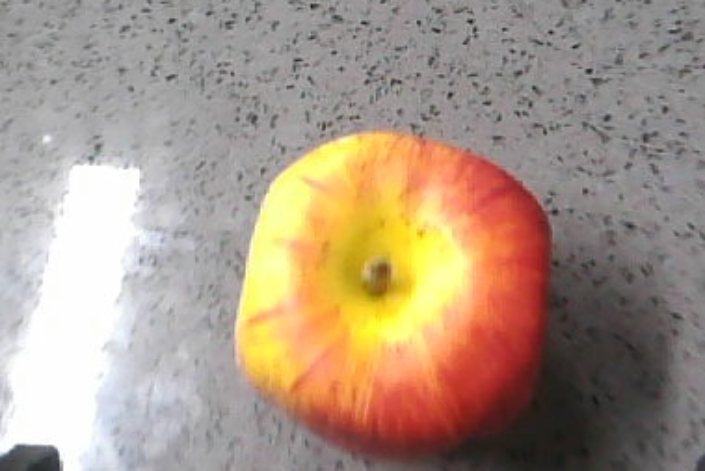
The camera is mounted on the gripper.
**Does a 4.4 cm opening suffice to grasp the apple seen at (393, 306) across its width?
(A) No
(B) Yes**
(A)

